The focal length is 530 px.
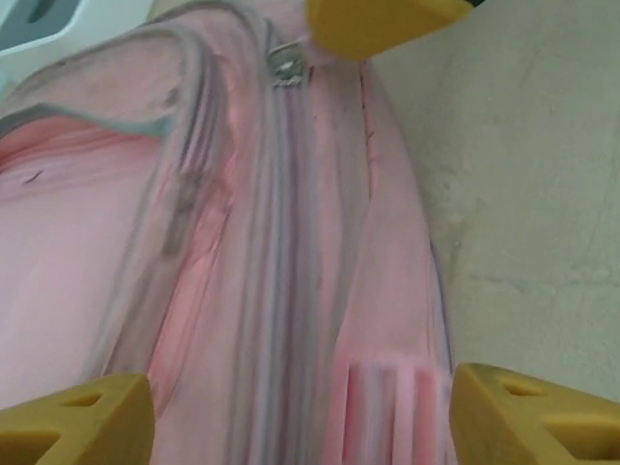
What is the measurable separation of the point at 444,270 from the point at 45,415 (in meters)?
0.204

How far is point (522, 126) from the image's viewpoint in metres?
0.267

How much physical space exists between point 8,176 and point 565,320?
0.265 m

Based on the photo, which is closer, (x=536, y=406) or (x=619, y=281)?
(x=536, y=406)

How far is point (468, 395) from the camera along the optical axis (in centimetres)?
8.8

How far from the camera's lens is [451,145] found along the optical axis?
28.0 centimetres

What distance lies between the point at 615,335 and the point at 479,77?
150 millimetres

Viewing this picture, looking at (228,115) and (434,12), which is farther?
(228,115)

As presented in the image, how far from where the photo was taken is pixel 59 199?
0.760 ft

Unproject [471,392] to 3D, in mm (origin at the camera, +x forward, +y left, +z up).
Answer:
(86, -25, -25)

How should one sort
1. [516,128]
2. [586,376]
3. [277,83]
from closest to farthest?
[277,83] → [586,376] → [516,128]

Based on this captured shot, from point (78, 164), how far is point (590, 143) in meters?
0.236

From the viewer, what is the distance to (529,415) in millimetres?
74

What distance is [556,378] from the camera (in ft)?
0.703

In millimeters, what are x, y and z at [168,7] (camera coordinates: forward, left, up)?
(467, 128, 205)

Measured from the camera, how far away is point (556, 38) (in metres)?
0.281

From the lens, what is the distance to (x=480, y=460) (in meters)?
0.085

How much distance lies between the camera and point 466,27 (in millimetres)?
310

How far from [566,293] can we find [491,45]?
14.9 cm

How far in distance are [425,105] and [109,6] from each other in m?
0.293

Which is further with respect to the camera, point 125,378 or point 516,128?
point 516,128

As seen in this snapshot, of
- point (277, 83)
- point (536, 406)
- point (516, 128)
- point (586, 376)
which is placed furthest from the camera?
point (516, 128)

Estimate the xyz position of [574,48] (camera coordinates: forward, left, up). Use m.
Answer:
(0.273, -0.137, 0.096)
